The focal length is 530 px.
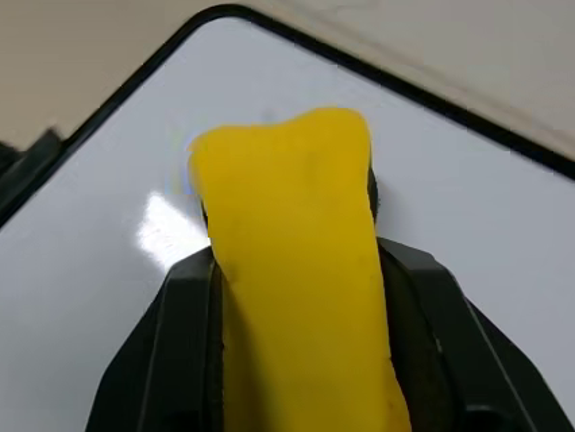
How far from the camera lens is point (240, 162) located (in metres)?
0.10

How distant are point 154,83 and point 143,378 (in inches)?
3.50

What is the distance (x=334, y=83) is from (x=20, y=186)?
0.256 feet

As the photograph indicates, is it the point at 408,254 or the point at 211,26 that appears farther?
the point at 211,26

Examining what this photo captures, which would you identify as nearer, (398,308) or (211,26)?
(398,308)

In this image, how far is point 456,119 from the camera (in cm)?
13.0

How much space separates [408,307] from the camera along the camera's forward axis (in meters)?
0.08

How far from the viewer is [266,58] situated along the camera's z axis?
0.13 m

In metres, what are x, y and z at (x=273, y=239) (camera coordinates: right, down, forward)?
(-0.003, 0.004, 0.093)

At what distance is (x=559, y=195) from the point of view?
112mm

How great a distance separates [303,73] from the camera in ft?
0.43

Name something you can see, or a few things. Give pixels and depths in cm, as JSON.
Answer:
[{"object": "eraser", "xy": [297, 299], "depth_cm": 8.7}]

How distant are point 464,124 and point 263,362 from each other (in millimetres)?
77

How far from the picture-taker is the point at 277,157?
10.1 cm

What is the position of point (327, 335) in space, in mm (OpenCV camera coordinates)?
(6, 19, 84)

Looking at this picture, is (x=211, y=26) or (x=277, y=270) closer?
(x=277, y=270)

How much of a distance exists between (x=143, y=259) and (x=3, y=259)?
0.03 m

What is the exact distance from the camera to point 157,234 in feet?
0.38
